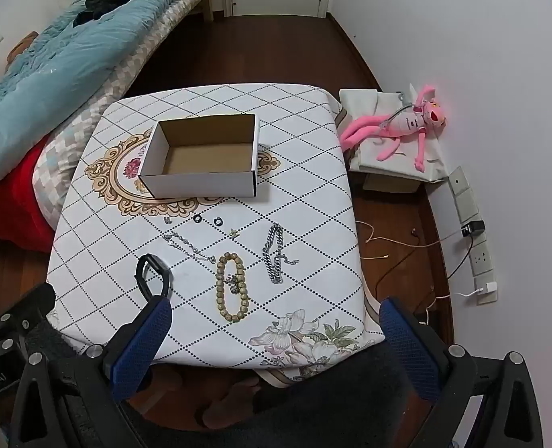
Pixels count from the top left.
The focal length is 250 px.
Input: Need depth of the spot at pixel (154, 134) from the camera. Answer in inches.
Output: 14.3 in
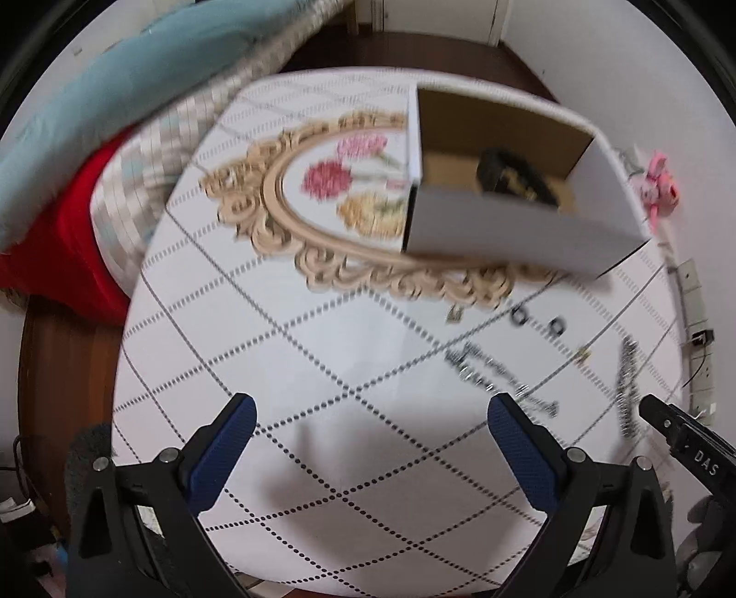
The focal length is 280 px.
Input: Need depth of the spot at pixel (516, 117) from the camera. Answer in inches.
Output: 6.7 in
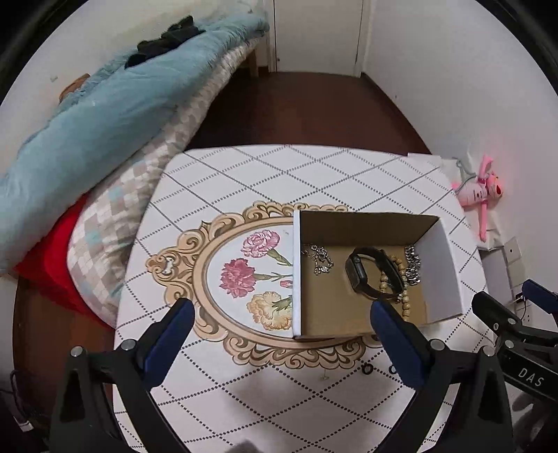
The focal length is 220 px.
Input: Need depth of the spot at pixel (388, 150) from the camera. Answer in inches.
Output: 41.4 in
